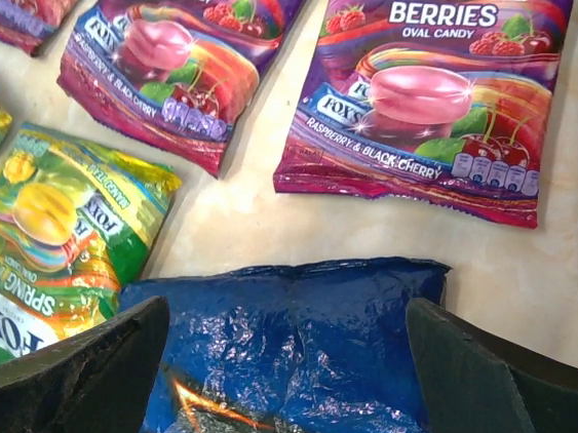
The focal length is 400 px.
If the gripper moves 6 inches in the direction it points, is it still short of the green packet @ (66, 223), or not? No.
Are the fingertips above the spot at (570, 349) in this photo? Yes.
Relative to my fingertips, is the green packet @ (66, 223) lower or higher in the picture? Higher.
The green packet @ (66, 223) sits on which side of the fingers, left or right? Left.
